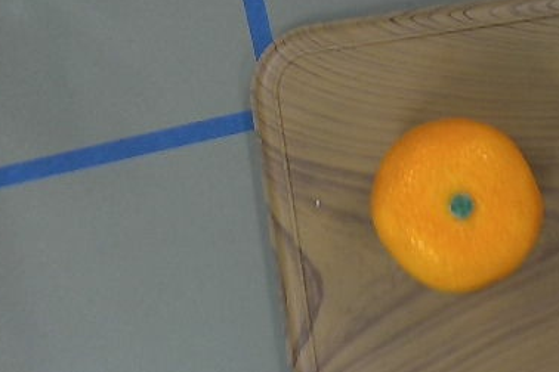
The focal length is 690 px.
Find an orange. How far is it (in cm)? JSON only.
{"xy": [457, 205], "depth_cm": 27.2}
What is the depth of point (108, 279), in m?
0.336
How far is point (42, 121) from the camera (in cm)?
34.0
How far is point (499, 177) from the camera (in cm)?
27.3
